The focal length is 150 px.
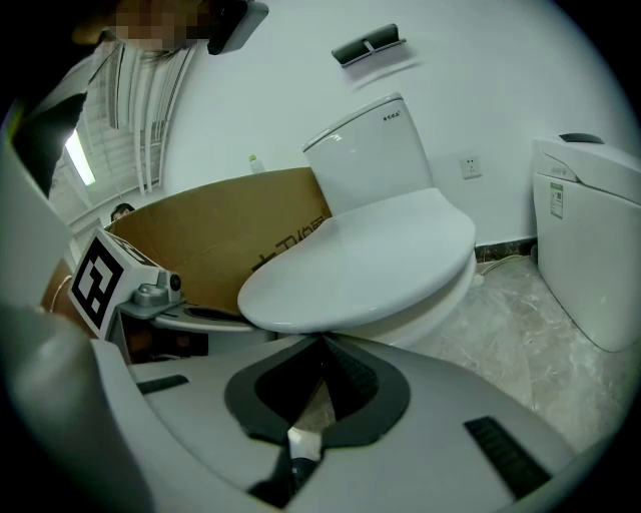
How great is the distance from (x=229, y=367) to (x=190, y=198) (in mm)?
310

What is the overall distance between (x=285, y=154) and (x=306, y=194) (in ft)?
1.52

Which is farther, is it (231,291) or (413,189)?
(413,189)

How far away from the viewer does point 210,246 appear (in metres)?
0.25

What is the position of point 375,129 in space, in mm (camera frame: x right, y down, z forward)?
(146, -347, 329)

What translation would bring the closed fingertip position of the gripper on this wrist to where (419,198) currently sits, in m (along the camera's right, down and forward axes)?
(0.217, -0.177, 0.175)

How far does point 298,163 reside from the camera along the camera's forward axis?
2.445ft

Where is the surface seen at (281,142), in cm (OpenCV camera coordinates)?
(-22.5, -64.0, 71.8)

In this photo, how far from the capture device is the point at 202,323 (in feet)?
0.31

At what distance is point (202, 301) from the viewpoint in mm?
229

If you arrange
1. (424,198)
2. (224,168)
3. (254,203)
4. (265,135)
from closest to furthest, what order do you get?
(424,198) → (254,203) → (265,135) → (224,168)

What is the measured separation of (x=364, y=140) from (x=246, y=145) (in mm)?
891

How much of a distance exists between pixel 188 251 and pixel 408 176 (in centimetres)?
53.6

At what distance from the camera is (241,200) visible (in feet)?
1.02

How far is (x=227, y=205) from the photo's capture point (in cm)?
28.4

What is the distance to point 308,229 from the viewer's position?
0.49 metres

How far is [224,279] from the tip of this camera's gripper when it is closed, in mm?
248

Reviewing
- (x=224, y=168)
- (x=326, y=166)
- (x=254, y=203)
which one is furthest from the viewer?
(x=224, y=168)

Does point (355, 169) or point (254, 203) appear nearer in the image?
point (254, 203)

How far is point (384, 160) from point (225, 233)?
0.44m

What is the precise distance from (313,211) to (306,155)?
0.20m

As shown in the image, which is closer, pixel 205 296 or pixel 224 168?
pixel 205 296

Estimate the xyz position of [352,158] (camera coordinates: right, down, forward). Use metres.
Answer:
(0.091, -0.293, 0.403)

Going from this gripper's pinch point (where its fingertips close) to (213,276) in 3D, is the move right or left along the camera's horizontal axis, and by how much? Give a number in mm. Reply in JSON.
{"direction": "left", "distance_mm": 201}

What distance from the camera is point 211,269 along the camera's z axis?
0.826 feet

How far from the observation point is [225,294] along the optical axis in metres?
0.27
